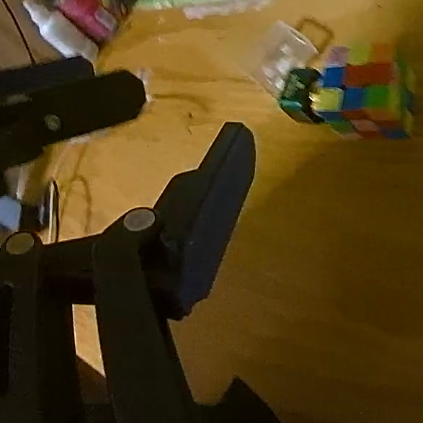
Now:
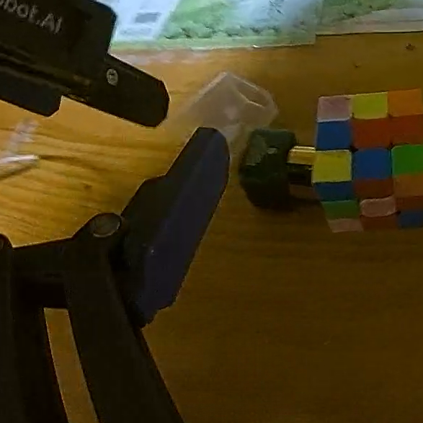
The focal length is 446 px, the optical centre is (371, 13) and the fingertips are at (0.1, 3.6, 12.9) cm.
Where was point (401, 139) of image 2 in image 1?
[375, 80]
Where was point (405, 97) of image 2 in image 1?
[381, 48]
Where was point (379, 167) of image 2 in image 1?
[357, 101]
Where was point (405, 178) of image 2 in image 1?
[375, 109]
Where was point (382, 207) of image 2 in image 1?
[368, 125]
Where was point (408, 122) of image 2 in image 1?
[381, 68]
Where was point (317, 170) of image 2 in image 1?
[318, 103]
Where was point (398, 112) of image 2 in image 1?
[375, 59]
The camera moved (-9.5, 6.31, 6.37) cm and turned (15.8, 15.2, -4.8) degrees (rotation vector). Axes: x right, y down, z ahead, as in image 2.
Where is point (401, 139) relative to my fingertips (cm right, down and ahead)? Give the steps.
Same point in image 1: (375, 80)
Lens distortion: small
With the camera's turn undone = (375, 80) rotated by (-15.8, -15.2, 4.8) degrees = (236, 215)
Parallax in x = 236 - 401 = -165 px
Pixels from centre = 236 - 371 = -135 px
Depth = (focal length · move right - pixels from centre · move ahead) / parallax = (446 · (-9.5) - (-135) · 6.37) / (-165) = (-4237 - (-859.95)) / (-165) = -3377.05 / (-165) = 20.5 cm
Right of the camera ≈ 1.4 cm
Down from the camera ≈ 6.0 cm
From the fingertips = (right, down, depth) - fingertips = (1.4, 6.0, 20.5) - (0.1, 3.6, 12.9) = (1.3, 2.4, 7.6) cm
If I closed now, would that point be between the fingertips? no
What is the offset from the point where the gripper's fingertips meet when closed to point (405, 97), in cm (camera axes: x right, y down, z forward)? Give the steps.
Same point in image 1: (381, 48)
Lens distortion: small
With the camera's turn undone = (381, 48) rotated by (-15.8, -15.2, 4.8) degrees = (248, 177)
Parallax in x = 248 - 405 = -157 px
Pixels from centre = 248 - 371 = -123 px
Depth = (focal length · move right - pixels from centre · move ahead) / parallax = (446 · (-9.5) - (-123) · 6.37) / (-157) = (-4237 - (-783.51)) / (-157) = -3453.49 / (-157) = 22.0 cm
Right of the camera = (x - centre x) · depth / focal length = (405 - 371) · 22.0 / 446 = 1.7 cm
Down from the camera = (y - centre y) · depth / focal length = (97 - 13) · 22.0 / 446 = 4.1 cm
From the fingertips = (right, down, depth) - fingertips = (1.7, 4.1, 22.0) - (0.1, 3.6, 12.9) = (1.6, 0.5, 9.1) cm
If I closed now, would that point be between the fingertips? no
